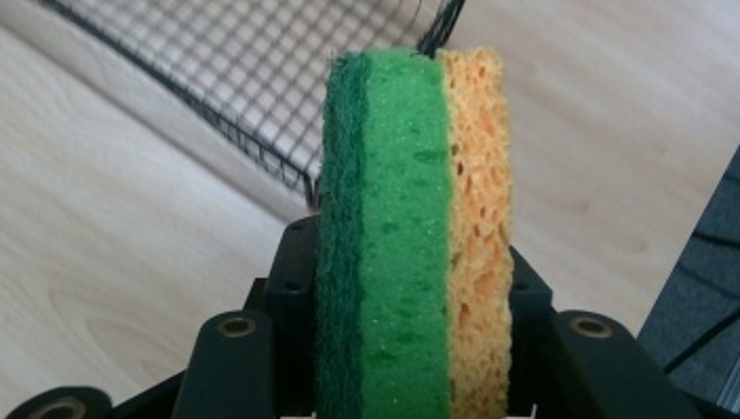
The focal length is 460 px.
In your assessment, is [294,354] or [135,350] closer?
[294,354]

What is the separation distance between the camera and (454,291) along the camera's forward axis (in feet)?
0.208

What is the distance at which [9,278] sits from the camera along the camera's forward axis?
24.7 cm

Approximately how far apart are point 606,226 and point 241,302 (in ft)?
0.731

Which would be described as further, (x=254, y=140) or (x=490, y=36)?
(x=490, y=36)

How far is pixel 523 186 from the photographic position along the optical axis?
0.285 m

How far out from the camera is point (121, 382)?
242 mm

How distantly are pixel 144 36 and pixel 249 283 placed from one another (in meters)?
0.167

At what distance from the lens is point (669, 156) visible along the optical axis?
29.9 centimetres

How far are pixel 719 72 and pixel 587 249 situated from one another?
0.156 m

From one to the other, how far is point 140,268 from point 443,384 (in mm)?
239

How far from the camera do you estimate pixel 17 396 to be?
236 mm

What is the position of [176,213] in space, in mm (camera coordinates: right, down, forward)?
(-113, 3, 262)

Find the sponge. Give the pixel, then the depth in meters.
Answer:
(399,213), 0.063 meters

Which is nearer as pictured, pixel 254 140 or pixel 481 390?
pixel 481 390

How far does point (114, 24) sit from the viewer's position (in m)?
0.280

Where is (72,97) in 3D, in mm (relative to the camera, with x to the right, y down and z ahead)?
(-180, -68, 270)

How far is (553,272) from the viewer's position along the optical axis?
27.6cm
